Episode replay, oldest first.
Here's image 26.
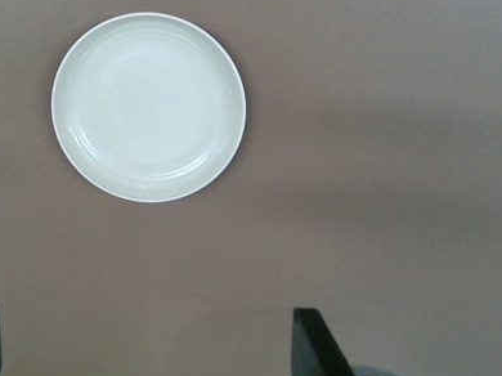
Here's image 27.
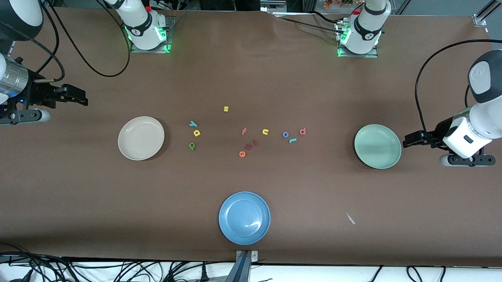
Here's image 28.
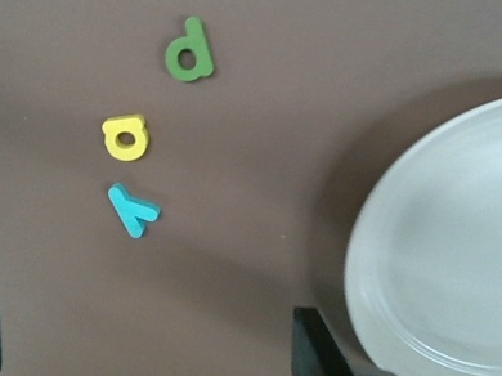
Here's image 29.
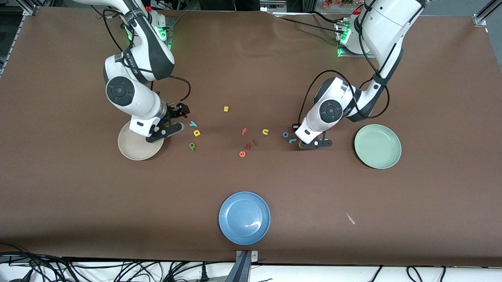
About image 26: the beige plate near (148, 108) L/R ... Left
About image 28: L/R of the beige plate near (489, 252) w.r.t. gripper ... Right
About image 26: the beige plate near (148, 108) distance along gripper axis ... 373 mm
